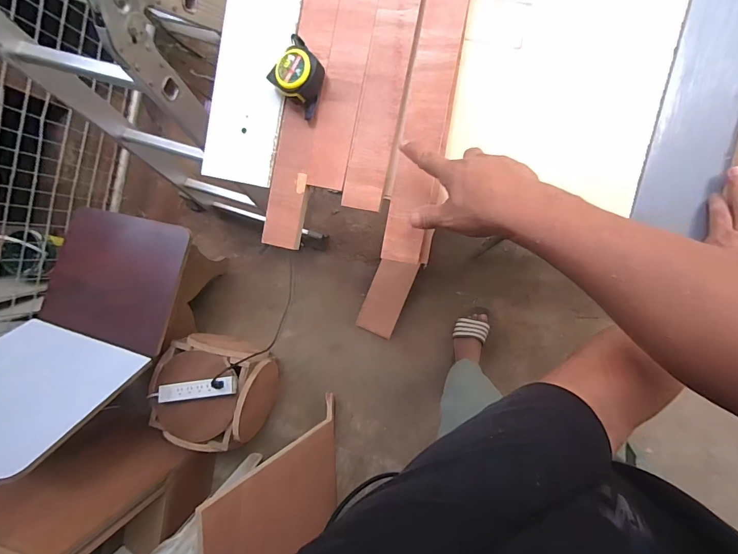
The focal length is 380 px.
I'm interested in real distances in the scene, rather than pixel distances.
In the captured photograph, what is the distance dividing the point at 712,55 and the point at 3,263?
176.5 centimetres

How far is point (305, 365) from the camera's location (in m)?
1.418

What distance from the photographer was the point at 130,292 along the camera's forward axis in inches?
47.29

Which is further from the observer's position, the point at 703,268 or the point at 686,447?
the point at 686,447

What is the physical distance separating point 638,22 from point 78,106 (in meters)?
1.100

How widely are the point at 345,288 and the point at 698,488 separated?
4.207 feet

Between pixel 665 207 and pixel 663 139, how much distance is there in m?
0.083

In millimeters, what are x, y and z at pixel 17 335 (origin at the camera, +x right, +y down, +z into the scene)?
(-1055, 178, 1163)

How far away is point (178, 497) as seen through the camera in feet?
4.316

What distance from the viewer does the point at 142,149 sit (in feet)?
3.638

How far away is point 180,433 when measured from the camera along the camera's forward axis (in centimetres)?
120.3

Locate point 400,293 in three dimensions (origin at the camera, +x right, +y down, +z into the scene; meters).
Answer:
(0.112, 0.059, 1.363)

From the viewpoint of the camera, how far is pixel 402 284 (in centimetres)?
135.5

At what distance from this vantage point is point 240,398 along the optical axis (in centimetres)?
119.2

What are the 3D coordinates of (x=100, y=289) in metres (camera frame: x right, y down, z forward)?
(-0.833, 0.040, 1.199)

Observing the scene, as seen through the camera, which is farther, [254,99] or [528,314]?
[528,314]

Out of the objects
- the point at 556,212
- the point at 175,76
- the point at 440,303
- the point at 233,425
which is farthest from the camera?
the point at 440,303

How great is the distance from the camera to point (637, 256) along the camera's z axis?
0.274 m

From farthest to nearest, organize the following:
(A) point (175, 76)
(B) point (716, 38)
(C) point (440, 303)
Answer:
(C) point (440, 303) > (A) point (175, 76) > (B) point (716, 38)

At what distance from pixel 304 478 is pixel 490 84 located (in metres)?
1.216

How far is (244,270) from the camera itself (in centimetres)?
150.3

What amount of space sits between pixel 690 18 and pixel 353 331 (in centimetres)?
115.4
